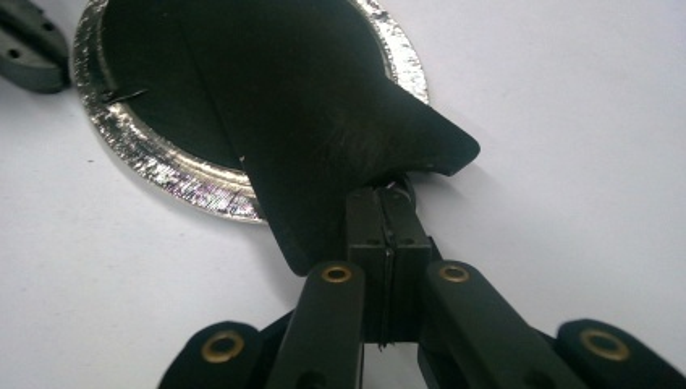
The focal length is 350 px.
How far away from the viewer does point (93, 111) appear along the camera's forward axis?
0.122m

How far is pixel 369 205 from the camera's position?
0.294ft

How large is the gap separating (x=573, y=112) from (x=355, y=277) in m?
0.128

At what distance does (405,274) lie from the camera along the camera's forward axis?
0.074m

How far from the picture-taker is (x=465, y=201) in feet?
0.400

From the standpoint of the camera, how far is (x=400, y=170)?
10.1 cm

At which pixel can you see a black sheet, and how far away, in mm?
(324, 122), 114 mm

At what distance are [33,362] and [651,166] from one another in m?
0.212

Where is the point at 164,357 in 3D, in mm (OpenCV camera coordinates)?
(-50, 46, 98)

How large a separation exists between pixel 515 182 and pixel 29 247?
0.165m

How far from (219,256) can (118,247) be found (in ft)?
0.108

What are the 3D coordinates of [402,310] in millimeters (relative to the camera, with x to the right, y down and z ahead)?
(13, 25, 75)

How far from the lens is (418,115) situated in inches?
4.47

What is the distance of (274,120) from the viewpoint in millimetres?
113

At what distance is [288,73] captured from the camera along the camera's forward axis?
5.10 inches

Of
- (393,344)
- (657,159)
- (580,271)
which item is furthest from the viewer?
(657,159)

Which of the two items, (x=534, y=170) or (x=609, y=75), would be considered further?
(x=609, y=75)

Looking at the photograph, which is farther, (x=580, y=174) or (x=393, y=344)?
(x=580, y=174)
